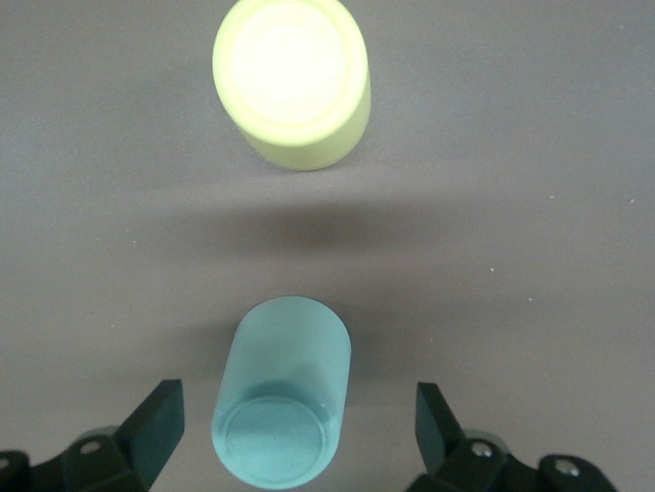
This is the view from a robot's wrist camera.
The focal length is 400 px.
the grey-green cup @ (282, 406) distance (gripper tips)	0.01 metres
